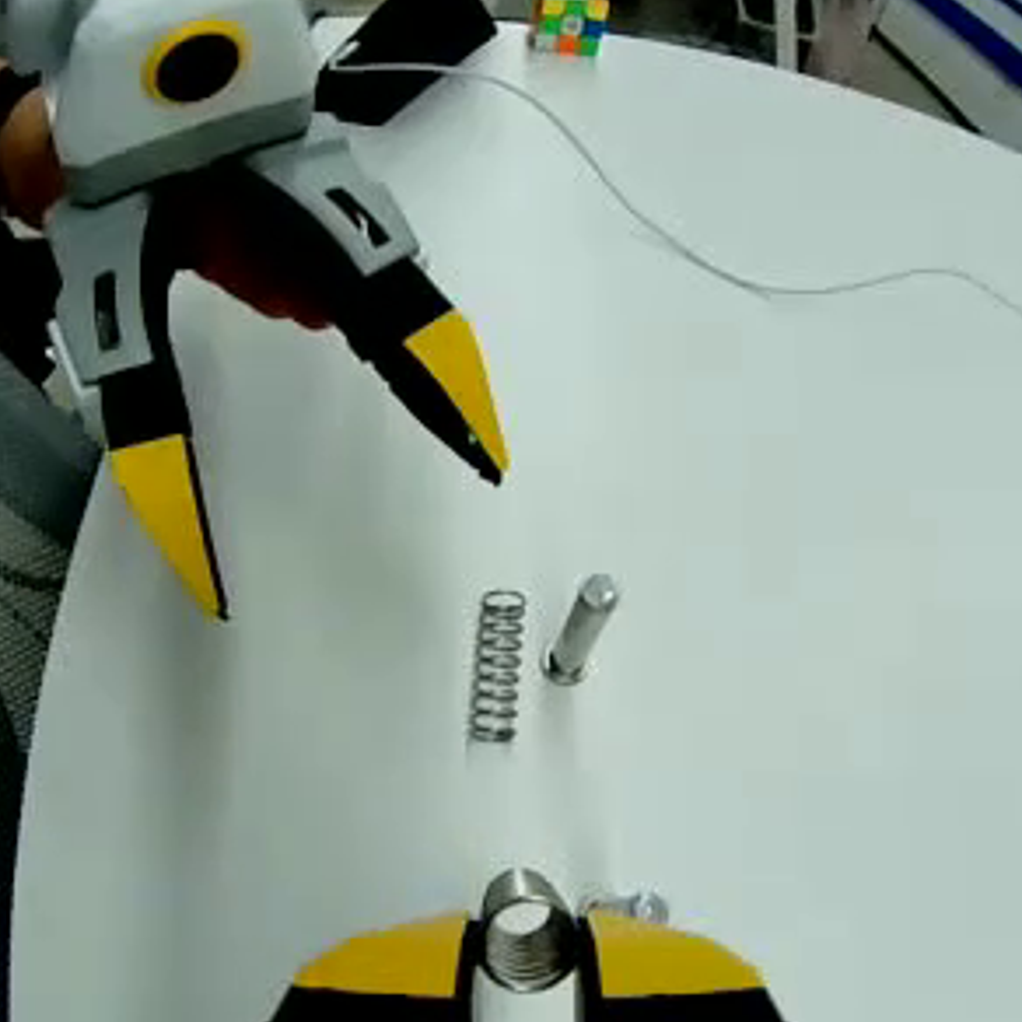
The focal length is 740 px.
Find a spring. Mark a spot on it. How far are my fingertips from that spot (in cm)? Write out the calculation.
Where the fingertips would meet: at (552, 907), depth ≈ 12.5 cm
Spring: at (498, 642), depth ≈ 25.8 cm
Ahead = object depth - fingertip depth = 25.8 - 12.5 = 13.3 cm
Right of the fingertips ≈ -1.5 cm
Down from the fingertips ≈ -3.6 cm
Distance = sqrt(ahead^2 + right^2 + down^2) = sqrt(13.3^2 + (-1.5)^2 + (-3.6)^2) = 13.9 cm
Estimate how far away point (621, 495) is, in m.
0.298
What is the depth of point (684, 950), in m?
0.089
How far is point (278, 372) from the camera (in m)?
0.308
